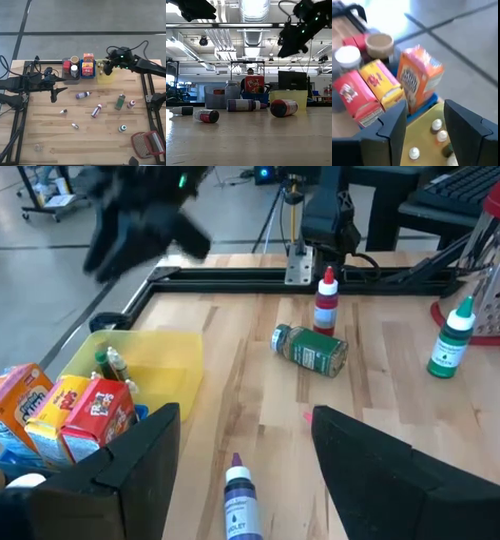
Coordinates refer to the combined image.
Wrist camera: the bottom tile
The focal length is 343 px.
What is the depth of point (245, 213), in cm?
349.1
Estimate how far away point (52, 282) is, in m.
2.918
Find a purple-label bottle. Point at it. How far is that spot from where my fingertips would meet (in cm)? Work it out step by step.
Where the fingertips would meet: pixel (247, 417), depth ≈ 11.0 cm
Purple-label bottle: pixel (239, 502), depth ≈ 36.6 cm
Forward = object depth - fingertip depth = 36.6 - 11.0 = 25.6 cm
Right of the fingertips ≈ 1.6 cm
Down from the fingertips ≈ 13.7 cm
Straight-line distance = √(forward² + right² + down²) = √(25.6² + 1.6² + 13.7²) = 29.1 cm
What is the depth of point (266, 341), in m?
0.628
